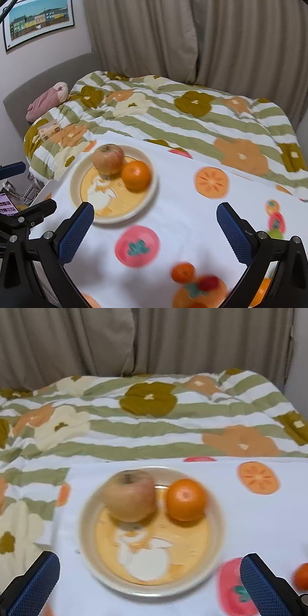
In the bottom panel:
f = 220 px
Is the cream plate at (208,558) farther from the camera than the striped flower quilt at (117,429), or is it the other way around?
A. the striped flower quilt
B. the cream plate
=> A.
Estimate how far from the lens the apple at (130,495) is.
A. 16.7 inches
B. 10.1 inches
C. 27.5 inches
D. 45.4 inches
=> B.
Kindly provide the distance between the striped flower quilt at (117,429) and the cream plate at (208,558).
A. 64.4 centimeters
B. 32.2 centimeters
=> A.
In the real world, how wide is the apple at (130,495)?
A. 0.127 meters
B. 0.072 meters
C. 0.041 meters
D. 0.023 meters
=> B.
